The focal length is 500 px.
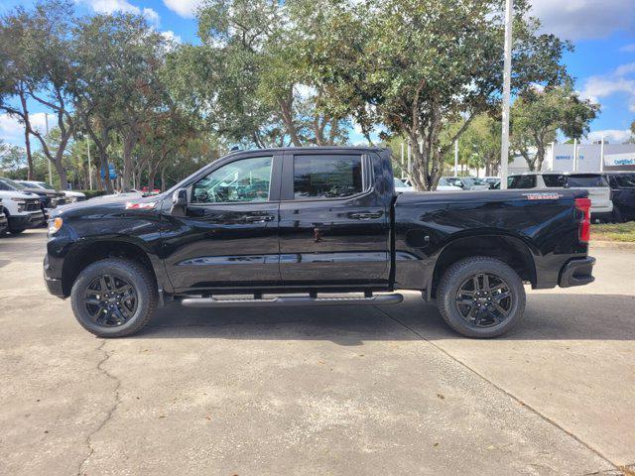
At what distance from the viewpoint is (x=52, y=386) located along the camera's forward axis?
13.4ft

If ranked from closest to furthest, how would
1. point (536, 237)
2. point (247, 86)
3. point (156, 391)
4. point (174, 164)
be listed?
point (156, 391) → point (536, 237) → point (247, 86) → point (174, 164)

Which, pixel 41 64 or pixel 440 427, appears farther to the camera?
pixel 41 64

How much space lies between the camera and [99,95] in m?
25.4

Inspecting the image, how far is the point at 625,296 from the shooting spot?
7.00 metres

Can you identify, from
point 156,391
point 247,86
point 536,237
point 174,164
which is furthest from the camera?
point 174,164

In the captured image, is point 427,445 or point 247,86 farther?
point 247,86

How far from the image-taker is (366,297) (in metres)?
5.18

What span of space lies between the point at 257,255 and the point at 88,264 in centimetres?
190

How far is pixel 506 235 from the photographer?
16.6 feet

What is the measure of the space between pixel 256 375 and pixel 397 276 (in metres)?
1.75

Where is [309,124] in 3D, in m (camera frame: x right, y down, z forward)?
(-0.49, -6.61, 29.31)

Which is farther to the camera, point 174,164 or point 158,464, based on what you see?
point 174,164

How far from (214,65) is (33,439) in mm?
22233

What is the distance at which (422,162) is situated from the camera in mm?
15359

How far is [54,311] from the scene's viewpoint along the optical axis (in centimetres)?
632

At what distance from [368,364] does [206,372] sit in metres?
1.41

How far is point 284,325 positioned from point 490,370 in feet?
7.56

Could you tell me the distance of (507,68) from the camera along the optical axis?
12109 mm

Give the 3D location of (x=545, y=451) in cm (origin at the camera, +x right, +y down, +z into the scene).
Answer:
(138, 130, 306)

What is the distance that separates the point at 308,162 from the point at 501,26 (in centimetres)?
1093

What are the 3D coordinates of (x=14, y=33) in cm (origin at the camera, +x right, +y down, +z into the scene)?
(-1463, -989, 2433)

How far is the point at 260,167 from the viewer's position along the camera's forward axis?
17.0 feet
